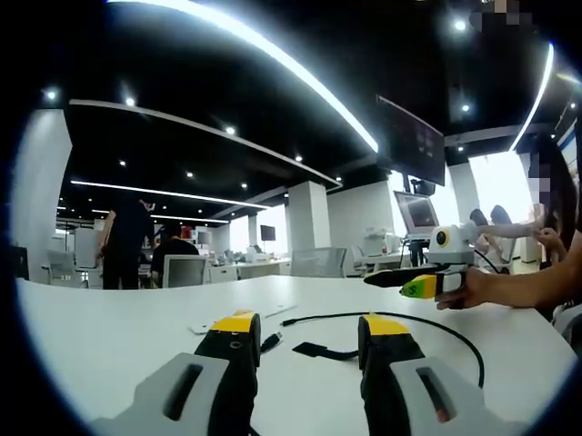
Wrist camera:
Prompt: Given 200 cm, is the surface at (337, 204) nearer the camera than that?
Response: No

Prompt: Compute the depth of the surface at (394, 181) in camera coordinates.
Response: 435 cm

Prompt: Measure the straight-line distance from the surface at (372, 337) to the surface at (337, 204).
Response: 537 cm

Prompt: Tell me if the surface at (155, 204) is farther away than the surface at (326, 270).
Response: Yes

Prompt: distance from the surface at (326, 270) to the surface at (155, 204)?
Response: 599 cm

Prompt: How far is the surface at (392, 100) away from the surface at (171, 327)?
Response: 311 cm

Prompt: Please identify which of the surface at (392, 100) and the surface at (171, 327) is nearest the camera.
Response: The surface at (171, 327)

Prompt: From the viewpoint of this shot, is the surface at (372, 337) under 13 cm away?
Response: Yes

